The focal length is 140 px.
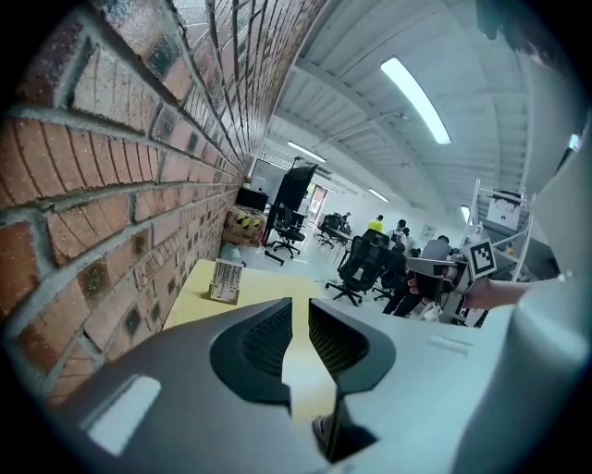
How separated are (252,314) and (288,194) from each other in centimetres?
215.7

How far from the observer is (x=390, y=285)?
2.253m

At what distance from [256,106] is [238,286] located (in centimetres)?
96.4

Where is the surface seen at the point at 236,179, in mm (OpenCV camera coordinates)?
(-547, -467, 1143)

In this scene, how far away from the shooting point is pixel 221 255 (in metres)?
1.414

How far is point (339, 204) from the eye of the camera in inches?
189.05

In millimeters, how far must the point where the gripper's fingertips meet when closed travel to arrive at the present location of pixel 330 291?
2256

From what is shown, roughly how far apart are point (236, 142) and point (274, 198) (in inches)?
91.52

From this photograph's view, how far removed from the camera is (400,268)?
7.229 feet

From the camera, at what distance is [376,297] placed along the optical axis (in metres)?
2.266

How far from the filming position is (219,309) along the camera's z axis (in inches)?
14.90

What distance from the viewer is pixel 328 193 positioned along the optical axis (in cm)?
493.1

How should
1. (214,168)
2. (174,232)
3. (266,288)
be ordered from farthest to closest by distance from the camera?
(266,288), (214,168), (174,232)

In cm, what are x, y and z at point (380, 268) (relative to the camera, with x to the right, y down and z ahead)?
(107.3, 48.5, 163.7)

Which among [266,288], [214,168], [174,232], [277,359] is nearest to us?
[277,359]

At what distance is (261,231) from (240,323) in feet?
4.587

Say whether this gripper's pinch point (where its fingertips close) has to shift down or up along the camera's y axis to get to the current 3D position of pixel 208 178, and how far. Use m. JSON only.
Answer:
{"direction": "up", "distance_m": 0.239}

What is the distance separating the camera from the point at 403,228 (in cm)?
279.5

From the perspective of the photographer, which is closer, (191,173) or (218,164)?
(191,173)

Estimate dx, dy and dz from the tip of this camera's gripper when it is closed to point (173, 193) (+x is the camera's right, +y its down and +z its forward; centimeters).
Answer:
(-26.1, -13.0, 11.5)

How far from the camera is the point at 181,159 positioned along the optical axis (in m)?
0.210

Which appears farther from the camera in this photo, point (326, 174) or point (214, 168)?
point (326, 174)

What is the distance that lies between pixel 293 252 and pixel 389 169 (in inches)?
134.79

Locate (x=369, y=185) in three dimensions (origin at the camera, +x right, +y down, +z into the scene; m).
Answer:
(2.634, -1.699, 4.706)

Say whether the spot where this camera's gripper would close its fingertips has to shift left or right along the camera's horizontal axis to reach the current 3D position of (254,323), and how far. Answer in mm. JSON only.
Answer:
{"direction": "left", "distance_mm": 33}

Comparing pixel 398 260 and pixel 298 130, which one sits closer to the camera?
pixel 398 260

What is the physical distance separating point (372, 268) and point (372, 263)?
78mm
